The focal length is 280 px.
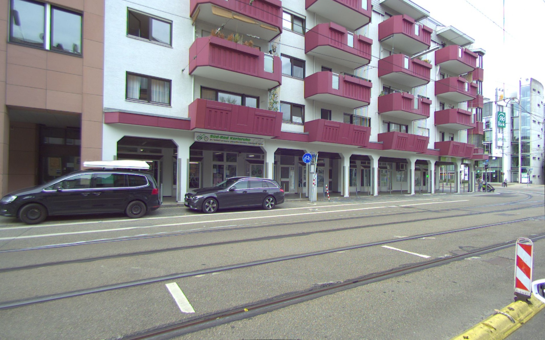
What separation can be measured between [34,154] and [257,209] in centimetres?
1168

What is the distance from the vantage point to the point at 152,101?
1295 cm

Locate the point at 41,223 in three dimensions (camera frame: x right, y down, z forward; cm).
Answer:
(-704, 150, 843)

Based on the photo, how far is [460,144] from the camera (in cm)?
2651

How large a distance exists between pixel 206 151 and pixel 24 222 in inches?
420

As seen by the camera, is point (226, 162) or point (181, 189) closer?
point (181, 189)

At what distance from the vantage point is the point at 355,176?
26.3 meters

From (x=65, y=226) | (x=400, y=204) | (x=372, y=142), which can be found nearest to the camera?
(x=65, y=226)

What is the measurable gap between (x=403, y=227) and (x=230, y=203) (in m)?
6.94

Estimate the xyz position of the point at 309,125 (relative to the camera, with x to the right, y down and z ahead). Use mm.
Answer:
(2142, -2727, 17130)

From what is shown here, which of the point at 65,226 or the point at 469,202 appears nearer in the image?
the point at 65,226

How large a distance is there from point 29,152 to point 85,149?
4.60 m

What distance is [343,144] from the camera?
779 inches

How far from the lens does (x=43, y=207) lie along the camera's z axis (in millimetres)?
9008

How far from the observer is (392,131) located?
67.7 ft

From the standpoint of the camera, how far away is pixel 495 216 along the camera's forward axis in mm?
10341

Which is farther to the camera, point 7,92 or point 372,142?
point 372,142

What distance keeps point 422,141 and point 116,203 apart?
2225 cm

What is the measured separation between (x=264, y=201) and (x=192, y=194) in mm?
3285

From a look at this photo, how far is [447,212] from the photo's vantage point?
11.4m

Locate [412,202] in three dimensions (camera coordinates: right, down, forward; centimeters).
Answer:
(780, 164, 1586)

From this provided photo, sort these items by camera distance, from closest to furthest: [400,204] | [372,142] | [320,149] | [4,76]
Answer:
[4,76]
[400,204]
[320,149]
[372,142]

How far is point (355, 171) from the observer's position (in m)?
26.3
